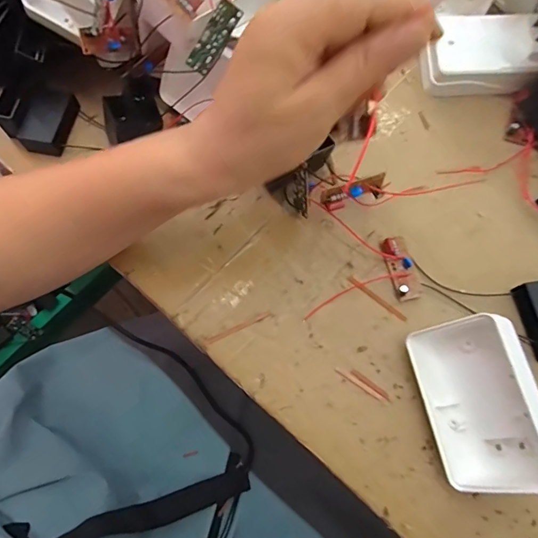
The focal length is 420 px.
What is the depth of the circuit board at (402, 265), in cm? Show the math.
Endpoints: (390, 237), (411, 300)
Real size ≈ 4.5 cm
Size in pixels = √((411 − 390)² + (300 − 237)²) = 66 px
Distance = focal length × real size / size in pixels = 420 × 4.5 / 66 = 28.6 cm
